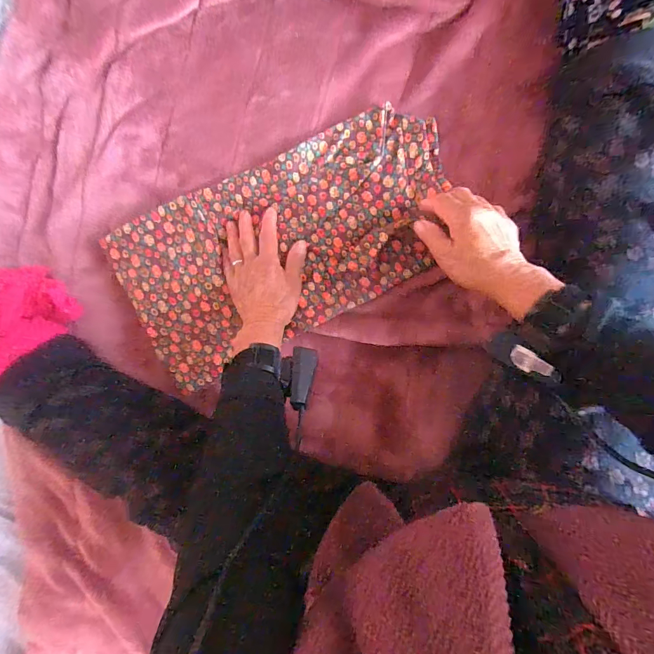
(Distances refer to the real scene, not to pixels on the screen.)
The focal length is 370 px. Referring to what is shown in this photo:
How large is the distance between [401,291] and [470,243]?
0.13 meters

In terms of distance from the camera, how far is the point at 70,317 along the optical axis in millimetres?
522

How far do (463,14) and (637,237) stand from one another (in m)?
0.32

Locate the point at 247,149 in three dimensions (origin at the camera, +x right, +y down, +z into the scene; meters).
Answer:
(-0.108, -0.242, 0.501)

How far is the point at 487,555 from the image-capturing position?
0.710ft

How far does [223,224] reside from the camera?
50.2 centimetres

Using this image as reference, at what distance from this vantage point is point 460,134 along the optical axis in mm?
462

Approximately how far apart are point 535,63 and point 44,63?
2.065 ft

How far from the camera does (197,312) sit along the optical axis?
498 mm

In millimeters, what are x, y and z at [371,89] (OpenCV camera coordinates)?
(57, -305, 472)

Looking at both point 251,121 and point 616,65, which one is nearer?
point 616,65

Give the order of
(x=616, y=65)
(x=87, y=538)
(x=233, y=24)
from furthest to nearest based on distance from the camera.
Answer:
(x=87, y=538), (x=233, y=24), (x=616, y=65)

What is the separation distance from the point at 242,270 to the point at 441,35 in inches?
14.66

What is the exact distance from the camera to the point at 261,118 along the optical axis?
0.49m

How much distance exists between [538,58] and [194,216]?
17.88 inches

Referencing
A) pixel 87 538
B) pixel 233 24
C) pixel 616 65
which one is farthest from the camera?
pixel 87 538

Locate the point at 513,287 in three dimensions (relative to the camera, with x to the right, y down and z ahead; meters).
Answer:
(0.176, -0.037, 0.347)

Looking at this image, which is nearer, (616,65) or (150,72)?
(616,65)

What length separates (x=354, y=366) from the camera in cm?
51.8

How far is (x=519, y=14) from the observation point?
41.8 centimetres

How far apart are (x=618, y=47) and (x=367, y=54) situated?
27.0 centimetres

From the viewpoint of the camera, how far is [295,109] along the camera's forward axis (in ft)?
1.61
